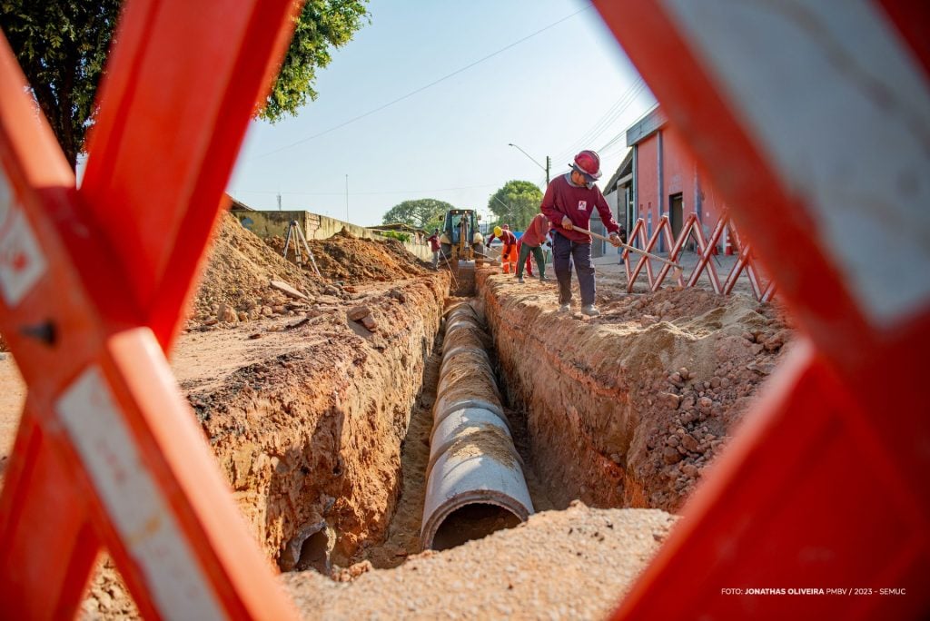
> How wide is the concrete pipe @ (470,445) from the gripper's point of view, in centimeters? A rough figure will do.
61 centimeters or so.
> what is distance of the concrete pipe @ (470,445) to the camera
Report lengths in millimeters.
Maybe 4674 millimeters.
